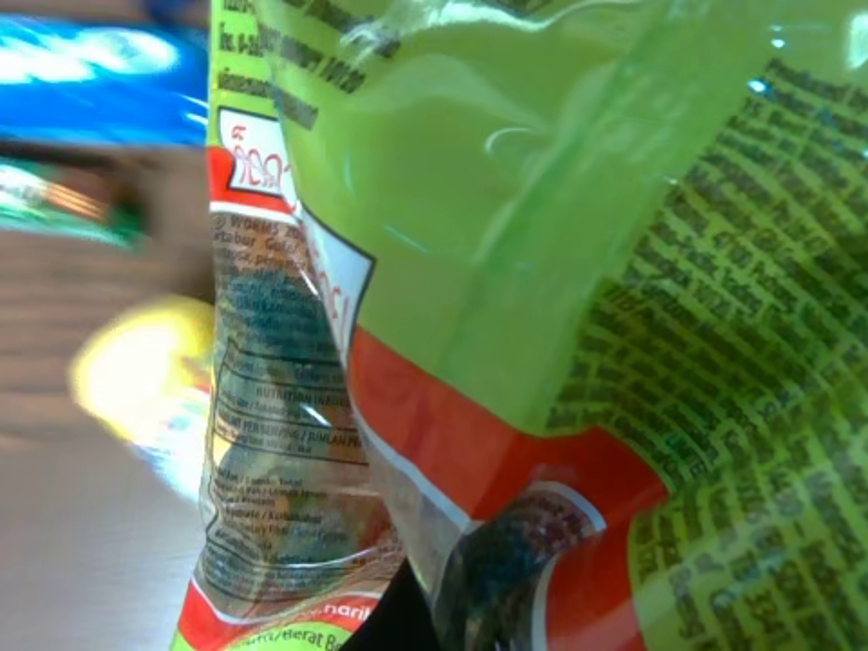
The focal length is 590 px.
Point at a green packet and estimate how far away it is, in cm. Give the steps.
Location: (53, 198)
Edge pixels: (20, 231), (27, 159)
Size in pixels = sqrt((27 - 20)^2 + (231 - 159)^2) = 72 px
True size ≈ 3.0 cm
Depth = focal length * true size / size in pixels = 590 * 3.0 / 72 = 24.6 cm
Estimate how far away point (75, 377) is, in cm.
25.3
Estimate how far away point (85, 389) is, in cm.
20.5
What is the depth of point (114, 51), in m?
0.229
